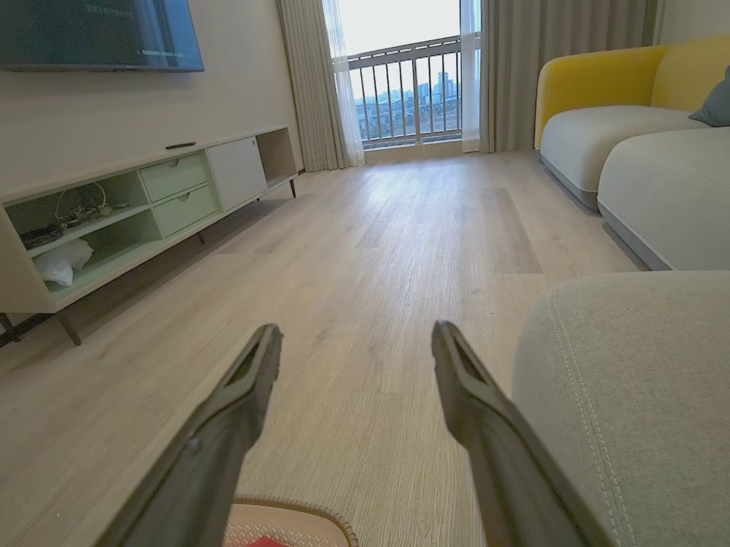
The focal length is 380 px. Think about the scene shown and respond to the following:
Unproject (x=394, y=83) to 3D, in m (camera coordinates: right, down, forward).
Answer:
(0.288, -1.879, 3.707)

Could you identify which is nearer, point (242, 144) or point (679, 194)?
point (679, 194)

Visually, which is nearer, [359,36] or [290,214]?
[290,214]

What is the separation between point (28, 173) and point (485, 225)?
186.1 cm

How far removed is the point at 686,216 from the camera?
0.926 m

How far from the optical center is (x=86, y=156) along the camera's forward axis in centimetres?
157.0

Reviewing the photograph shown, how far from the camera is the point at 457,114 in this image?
374.2cm

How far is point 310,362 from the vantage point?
98.2 centimetres

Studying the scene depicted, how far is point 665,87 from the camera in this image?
2142 mm

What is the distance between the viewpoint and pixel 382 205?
2318mm

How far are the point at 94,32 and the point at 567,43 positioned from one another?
343.3cm

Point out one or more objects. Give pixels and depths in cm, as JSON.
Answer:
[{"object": "low TV cabinet", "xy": [118, 213], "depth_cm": 134.7}]

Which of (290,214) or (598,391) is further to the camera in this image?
(290,214)

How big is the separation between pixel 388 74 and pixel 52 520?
3.961 metres

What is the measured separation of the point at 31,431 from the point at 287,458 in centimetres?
69.0

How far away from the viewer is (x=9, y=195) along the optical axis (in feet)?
3.194

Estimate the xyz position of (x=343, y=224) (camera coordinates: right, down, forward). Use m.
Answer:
(-0.120, -0.268, 2.066)

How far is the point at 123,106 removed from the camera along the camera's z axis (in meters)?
1.758
